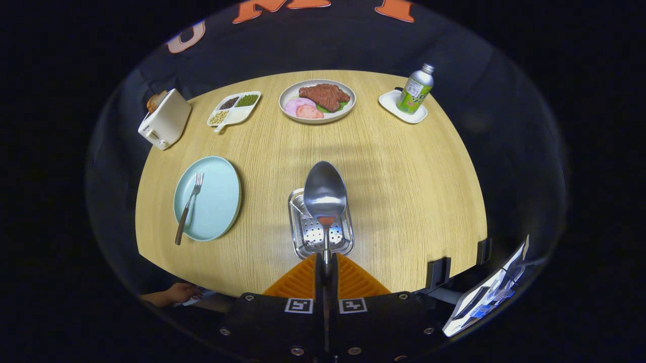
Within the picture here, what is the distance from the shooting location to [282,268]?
0.887 ft

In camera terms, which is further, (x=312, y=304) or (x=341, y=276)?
(x=341, y=276)

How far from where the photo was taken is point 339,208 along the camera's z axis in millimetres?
154

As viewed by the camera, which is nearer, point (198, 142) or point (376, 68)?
point (198, 142)

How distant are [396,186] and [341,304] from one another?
298 millimetres

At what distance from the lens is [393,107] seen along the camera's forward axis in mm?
373

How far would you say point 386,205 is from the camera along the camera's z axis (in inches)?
12.11

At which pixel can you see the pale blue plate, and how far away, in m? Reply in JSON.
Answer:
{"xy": [217, 201], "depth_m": 0.298}

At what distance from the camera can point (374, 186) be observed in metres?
0.319

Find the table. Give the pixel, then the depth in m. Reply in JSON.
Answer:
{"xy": [403, 176], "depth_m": 0.326}

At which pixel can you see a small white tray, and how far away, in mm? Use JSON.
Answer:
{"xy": [391, 103], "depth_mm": 378}

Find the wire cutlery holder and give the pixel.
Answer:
(309,236)

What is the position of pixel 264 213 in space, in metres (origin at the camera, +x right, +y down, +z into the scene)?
(-0.122, 0.056, 0.303)

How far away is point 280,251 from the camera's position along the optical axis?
28.1 centimetres

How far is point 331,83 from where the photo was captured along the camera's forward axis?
0.388m

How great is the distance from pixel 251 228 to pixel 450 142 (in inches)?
21.85

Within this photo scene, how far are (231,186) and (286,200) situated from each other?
5.00 inches

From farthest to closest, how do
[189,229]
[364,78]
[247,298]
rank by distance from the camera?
[364,78] > [189,229] > [247,298]

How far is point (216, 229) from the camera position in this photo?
27.9 cm

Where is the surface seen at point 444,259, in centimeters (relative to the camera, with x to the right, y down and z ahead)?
(25.2, 17.8, 25.6)

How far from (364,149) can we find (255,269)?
0.366 meters
